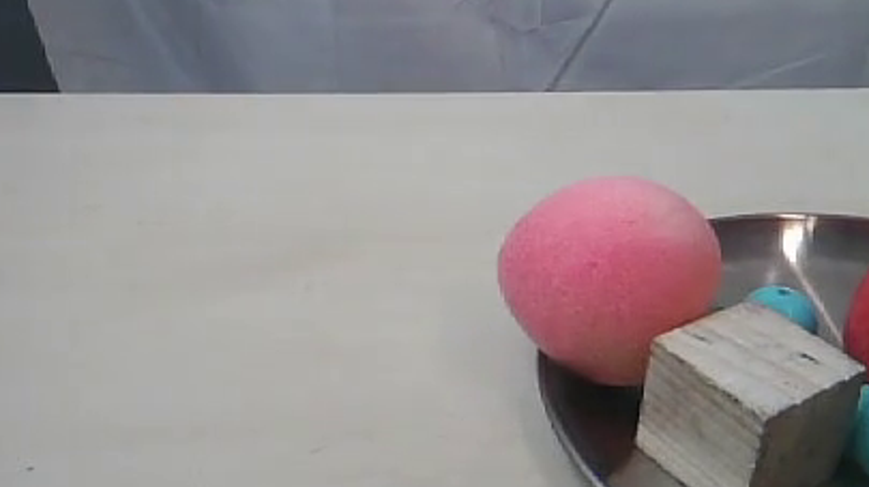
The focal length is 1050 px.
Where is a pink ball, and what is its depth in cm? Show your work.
Pixel: (614, 264)
Edge pixels: (539, 344), (679, 196)
Apparent size = sqrt((679 - 539)^2 + (344 - 196)^2) = 204 px
Actual size ≈ 7.4 cm
Distance from the camera = focal length * actual size / apparent size = 1050 * 7.4 / 204 = 38.1 cm
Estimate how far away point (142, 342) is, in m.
0.455
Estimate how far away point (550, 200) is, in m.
0.404
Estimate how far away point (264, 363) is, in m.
0.441
